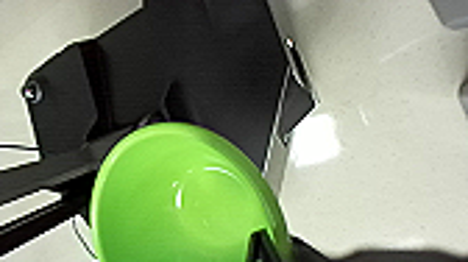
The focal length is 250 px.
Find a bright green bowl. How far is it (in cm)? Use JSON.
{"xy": [185, 199], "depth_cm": 18.0}
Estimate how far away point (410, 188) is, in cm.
65.6
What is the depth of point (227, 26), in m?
0.45
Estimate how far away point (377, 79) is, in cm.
63.9
